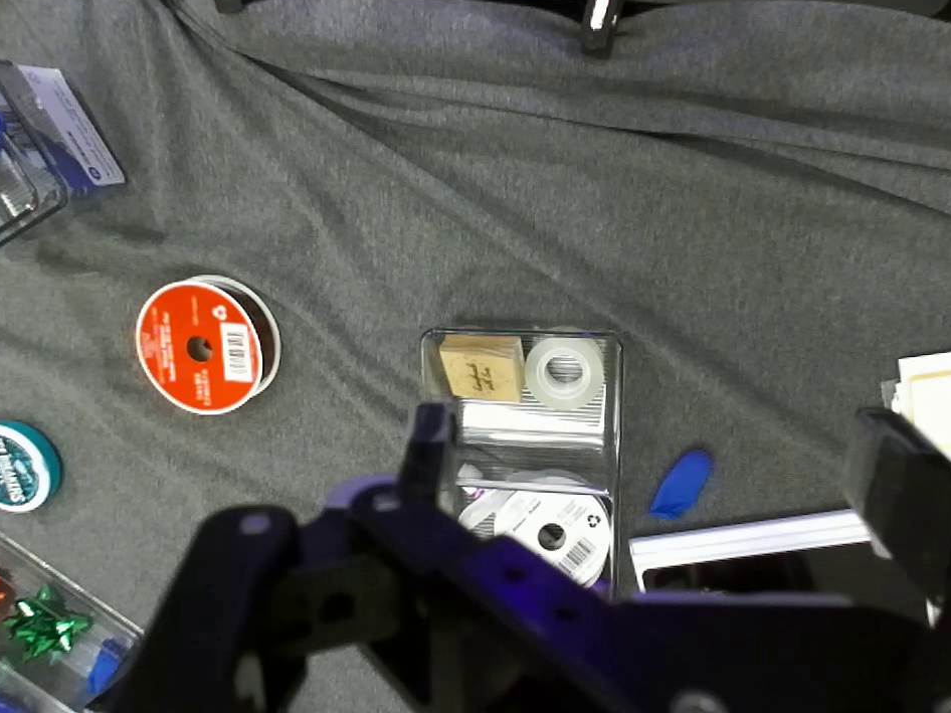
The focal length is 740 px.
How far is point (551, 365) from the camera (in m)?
0.510
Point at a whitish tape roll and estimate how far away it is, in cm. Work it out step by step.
Position in the image: (583, 391)
Opposite edges: (525, 373), (603, 373)
Size in the image = 603 - 525 = 78 px
Real size ~ 5.3 cm
Depth = focal length * real size / size in the image = 740 * 5.3 / 78 = 50.3 cm
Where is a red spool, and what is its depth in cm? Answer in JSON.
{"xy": [180, 355], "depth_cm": 53.9}
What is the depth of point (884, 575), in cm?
51.2
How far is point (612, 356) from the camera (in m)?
0.505
